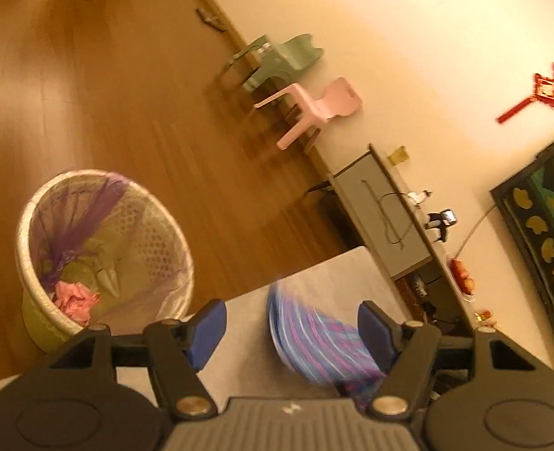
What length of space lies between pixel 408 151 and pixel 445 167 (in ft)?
0.81

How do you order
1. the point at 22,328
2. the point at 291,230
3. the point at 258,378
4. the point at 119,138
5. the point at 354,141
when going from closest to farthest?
the point at 258,378 < the point at 22,328 < the point at 119,138 < the point at 291,230 < the point at 354,141

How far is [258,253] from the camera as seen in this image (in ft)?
4.38

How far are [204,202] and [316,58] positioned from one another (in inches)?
58.37

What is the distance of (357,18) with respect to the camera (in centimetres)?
199.0

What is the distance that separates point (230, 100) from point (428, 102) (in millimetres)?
1194

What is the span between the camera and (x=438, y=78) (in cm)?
172.9

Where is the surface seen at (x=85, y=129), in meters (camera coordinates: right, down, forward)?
(-0.671, -0.336, 1.001)

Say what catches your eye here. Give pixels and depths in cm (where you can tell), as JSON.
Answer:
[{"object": "white mesh waste bin", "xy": [100, 250]}, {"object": "table", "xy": [242, 330], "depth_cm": 30.3}, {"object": "cloth", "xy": [313, 343], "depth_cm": 35.4}, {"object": "low cabinet", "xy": [384, 214], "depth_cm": 162.7}, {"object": "green chair", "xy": [278, 59], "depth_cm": 209.2}, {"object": "pink chair", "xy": [313, 108], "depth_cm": 186.3}]

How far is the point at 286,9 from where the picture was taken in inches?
90.27

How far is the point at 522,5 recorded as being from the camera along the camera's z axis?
134.3 centimetres

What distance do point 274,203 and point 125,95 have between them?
2.817ft

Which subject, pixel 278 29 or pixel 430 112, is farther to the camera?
pixel 278 29

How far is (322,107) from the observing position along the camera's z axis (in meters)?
2.05

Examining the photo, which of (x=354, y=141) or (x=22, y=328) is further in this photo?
(x=354, y=141)

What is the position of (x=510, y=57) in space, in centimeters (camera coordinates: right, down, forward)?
(139.2, -101.9, 145.7)

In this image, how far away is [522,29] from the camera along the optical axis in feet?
4.53

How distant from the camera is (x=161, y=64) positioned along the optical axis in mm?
1560
